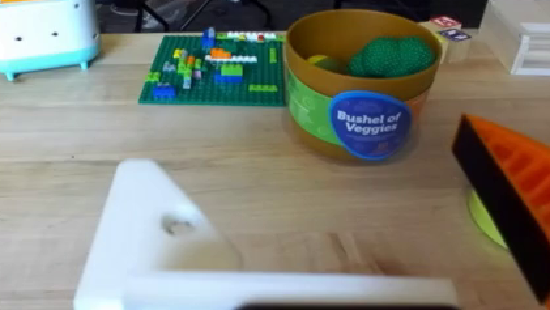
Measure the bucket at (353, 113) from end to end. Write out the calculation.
Actual span ≈ 12.2 cm
Opposite edges: (287, 73), (426, 96)
Apparent span = √((426 − 287)² + (96 − 73)²) = 141 px
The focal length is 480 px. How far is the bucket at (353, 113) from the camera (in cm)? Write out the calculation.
Distance from the camera = focal length × actual span / apparent span = 480 × 12.2 / 141 = 41.5 cm
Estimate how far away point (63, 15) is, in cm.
55.3
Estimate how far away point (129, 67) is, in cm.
60.9
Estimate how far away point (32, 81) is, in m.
0.579
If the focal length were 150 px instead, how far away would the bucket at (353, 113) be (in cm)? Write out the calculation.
Distance from the camera = focal length × actual span / apparent span = 150 × 12.2 / 141 = 13.0 cm
